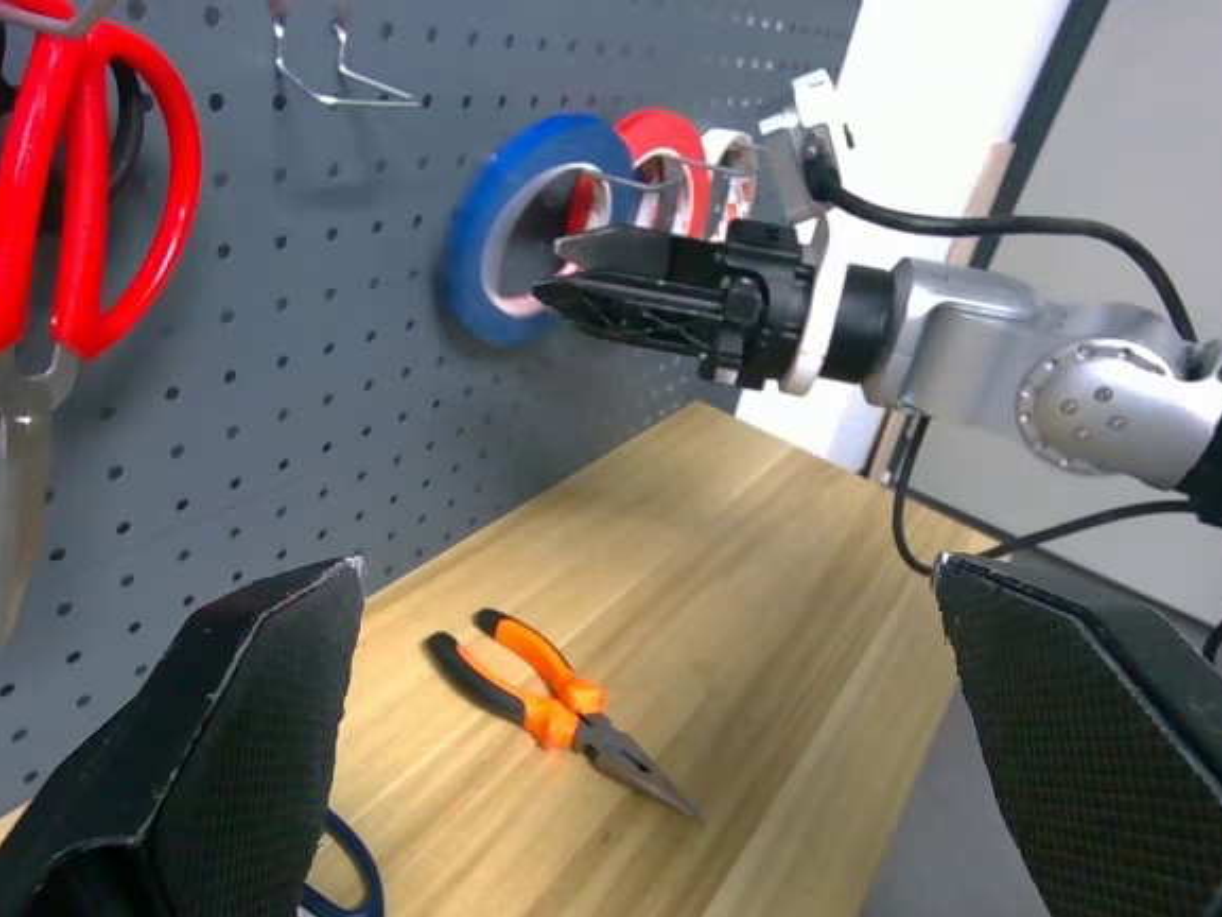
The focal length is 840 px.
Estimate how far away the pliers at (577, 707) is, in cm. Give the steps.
True span ≈ 4.1 cm
Edges: (545, 748), (597, 684)
Span in pixels = √((597 − 545)² + (748 − 684)²) = 82 px
Depth = focal length × true span / span in pixels = 840 × 4.1 / 82 = 42.0 cm
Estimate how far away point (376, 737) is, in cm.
38.0
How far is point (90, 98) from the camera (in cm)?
19.1
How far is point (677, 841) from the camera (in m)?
0.361
